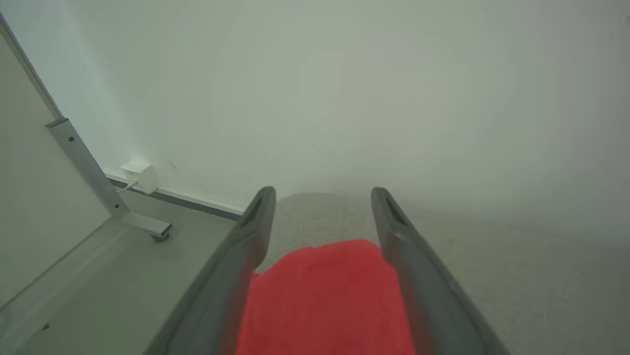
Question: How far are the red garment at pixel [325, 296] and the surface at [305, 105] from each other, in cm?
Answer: 34.4cm

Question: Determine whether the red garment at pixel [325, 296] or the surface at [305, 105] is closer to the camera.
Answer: The red garment at pixel [325, 296]

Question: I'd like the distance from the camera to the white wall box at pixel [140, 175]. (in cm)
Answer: 71.1cm

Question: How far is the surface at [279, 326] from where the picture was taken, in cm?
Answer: 19.2cm

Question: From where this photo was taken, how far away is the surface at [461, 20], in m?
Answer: 0.308m

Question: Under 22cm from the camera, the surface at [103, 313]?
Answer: Nope

